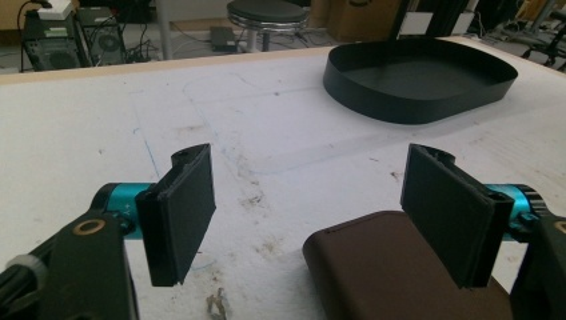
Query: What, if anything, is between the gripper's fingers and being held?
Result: The gripper doesn't appear to be holding anything; its fingers are open.
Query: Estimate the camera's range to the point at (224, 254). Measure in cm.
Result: 16.7 centimetres
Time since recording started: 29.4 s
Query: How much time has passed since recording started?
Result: 29.4 s
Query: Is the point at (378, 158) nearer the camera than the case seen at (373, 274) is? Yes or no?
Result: No
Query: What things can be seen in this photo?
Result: Gripper fingers, a brown case-like object, a dark tray, a white table, a stool, computer equipment and cables
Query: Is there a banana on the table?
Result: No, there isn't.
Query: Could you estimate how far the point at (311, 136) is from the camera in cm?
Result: 26.9 centimetres
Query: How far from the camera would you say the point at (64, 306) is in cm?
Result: 4.6 centimetres
